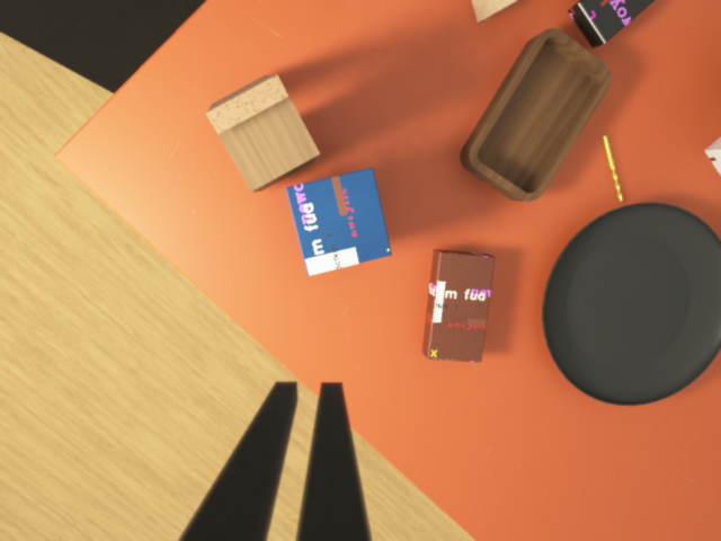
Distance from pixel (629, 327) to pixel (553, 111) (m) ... 0.213 metres
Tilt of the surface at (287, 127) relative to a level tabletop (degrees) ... 0°
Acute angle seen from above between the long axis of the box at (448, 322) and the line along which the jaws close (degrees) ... 85°
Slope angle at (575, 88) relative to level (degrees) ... 0°
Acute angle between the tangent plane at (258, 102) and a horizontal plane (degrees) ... 13°
